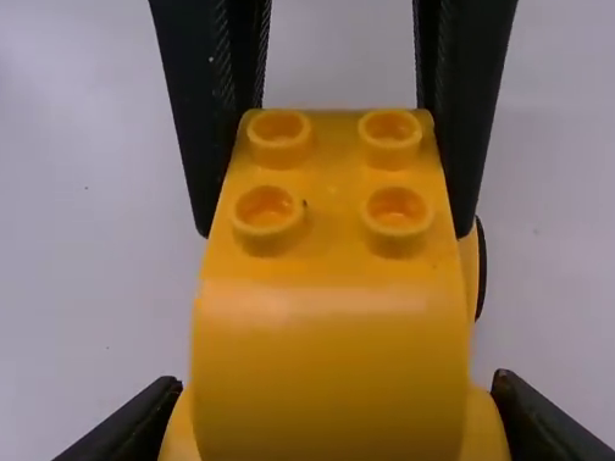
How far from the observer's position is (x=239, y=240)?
0.062 meters

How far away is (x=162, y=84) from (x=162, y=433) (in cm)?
14.6

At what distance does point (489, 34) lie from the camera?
0.066 metres

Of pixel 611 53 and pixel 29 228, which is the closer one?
pixel 29 228

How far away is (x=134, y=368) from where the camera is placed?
119 mm

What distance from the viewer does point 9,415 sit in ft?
0.374

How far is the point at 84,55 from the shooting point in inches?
8.19

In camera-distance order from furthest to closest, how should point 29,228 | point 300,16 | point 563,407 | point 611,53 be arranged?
point 300,16 > point 611,53 > point 29,228 > point 563,407

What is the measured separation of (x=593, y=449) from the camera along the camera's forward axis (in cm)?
6.2

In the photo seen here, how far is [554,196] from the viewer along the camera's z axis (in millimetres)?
142

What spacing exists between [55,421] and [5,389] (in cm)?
1.7

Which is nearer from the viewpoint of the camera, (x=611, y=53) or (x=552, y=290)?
(x=552, y=290)

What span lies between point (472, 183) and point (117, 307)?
0.099 m

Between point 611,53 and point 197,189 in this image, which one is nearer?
point 197,189

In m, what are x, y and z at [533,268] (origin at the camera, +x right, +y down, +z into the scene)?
(0.062, 0.010, 0.127)

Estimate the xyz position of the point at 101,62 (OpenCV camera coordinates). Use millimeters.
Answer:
(-86, -70, 203)

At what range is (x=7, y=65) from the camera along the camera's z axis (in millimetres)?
207

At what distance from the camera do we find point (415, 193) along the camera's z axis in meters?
0.063

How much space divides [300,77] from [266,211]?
0.441 feet

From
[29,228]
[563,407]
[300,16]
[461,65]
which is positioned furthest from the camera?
[300,16]

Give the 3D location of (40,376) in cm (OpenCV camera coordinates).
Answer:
(-6.5, 3.6, 11.9)

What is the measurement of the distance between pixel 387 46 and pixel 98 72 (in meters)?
0.120

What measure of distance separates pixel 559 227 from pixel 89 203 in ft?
0.470
